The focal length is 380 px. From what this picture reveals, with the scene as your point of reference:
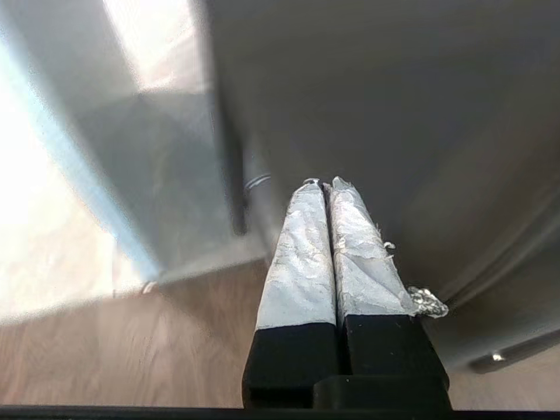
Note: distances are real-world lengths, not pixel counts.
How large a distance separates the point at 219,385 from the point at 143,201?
40.2cm

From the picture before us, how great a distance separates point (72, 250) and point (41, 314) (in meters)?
0.148

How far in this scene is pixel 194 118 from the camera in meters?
1.101

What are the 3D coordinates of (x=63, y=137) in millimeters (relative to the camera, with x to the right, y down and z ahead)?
(-260, -87, 462)

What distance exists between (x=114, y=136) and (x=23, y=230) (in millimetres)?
411

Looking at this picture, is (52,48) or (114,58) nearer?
(52,48)

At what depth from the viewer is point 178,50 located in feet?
4.179

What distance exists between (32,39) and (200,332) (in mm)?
572

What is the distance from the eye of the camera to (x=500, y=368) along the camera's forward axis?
0.730 meters

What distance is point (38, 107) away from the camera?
416 mm

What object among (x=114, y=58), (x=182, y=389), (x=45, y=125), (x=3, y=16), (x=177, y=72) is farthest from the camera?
(x=177, y=72)

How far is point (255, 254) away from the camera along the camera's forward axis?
869 mm

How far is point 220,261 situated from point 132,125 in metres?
0.372

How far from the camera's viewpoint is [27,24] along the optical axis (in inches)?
15.68

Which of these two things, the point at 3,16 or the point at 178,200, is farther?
the point at 178,200

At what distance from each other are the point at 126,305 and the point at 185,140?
470 mm

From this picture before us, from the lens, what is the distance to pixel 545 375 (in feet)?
2.405

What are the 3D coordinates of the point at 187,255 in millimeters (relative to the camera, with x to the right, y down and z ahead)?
(-209, 102, 865)

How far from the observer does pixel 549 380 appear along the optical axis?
0.728 meters

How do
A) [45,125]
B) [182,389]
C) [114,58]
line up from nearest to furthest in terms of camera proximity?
[45,125]
[182,389]
[114,58]

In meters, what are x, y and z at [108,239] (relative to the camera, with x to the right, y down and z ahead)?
(-0.394, 0.068, 0.878)

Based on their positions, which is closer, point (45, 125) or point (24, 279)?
point (45, 125)

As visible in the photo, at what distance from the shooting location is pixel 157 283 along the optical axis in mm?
825
